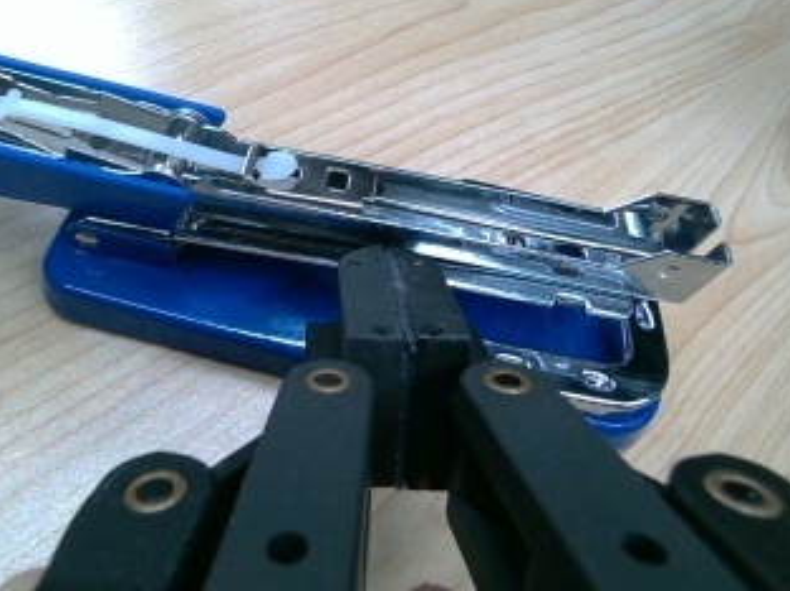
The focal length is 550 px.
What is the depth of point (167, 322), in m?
0.110
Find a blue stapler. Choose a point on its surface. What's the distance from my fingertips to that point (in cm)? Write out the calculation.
Where the fingertips would meet: at (375, 324), depth ≈ 11.4 cm
Blue stapler: at (215, 223), depth ≈ 10.6 cm
Forward = object depth − fingertip depth = 10.6 − 11.4 = -0.8 cm
Right of the fingertips ≈ -3.1 cm
Down from the fingertips ≈ -2.0 cm
Distance = √(forward² + right² + down²) = √((-0.8)² + (-3.1)² + (-2.0)²) = 3.8 cm
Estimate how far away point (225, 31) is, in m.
0.181
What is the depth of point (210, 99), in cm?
16.1
